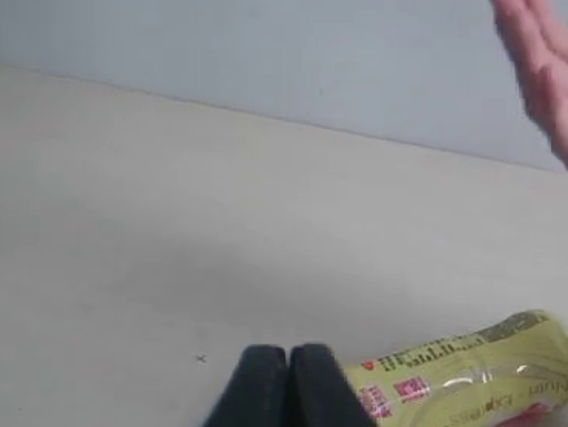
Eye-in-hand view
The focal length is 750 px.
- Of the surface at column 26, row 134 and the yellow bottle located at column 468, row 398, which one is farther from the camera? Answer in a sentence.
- As for the yellow bottle located at column 468, row 398 and the surface at column 26, row 134, the farther away is the surface at column 26, row 134.
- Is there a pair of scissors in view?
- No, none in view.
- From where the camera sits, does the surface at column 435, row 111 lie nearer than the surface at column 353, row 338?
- No.
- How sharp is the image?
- The image is soft and somewhat blurry, especially at the dark gripper tip.
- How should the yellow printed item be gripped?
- Gently, around its middle, without crushing it.
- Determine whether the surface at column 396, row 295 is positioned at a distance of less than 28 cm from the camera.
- No.
